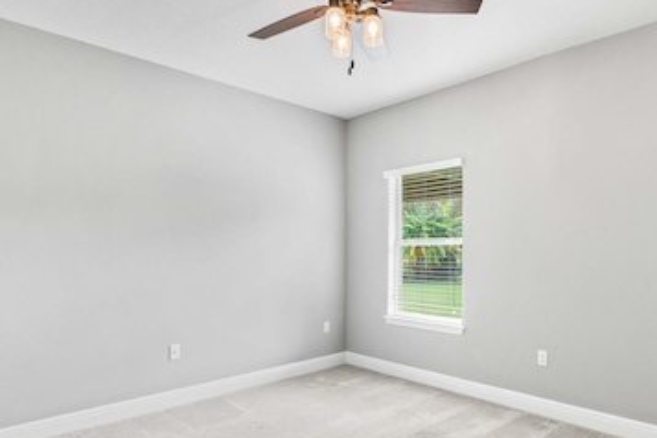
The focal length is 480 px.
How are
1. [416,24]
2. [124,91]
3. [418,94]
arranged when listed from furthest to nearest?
[418,94] > [124,91] > [416,24]

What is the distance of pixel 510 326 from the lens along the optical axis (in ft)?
12.2

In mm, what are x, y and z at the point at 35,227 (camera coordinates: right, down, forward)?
(-1935, 73, 3393)

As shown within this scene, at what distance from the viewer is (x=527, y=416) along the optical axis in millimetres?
3415

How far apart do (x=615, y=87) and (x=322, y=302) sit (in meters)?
3.26

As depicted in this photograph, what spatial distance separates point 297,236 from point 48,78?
93.5 inches

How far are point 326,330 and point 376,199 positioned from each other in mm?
1480

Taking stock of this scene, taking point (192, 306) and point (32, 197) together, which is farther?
point (192, 306)

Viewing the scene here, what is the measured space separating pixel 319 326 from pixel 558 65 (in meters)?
3.25

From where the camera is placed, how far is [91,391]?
3531 mm

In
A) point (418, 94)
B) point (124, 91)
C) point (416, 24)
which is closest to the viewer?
point (416, 24)

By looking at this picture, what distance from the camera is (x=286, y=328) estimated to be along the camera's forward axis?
4.69 m

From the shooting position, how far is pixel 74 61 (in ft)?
11.9

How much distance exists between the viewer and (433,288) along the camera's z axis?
176 inches

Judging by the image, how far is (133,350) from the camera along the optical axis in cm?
374

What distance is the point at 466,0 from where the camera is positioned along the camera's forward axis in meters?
2.15

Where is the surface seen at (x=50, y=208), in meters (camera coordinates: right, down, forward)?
(-1.87, -0.05, 3.46)

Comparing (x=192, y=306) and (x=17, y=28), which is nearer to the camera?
(x=17, y=28)

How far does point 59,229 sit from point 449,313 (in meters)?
3.18

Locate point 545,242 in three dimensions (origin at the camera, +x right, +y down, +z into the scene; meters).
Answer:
(1.67, 0.18, 3.52)

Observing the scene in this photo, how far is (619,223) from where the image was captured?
312 centimetres

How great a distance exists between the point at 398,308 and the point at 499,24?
2.76 metres

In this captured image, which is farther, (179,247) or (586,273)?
(179,247)
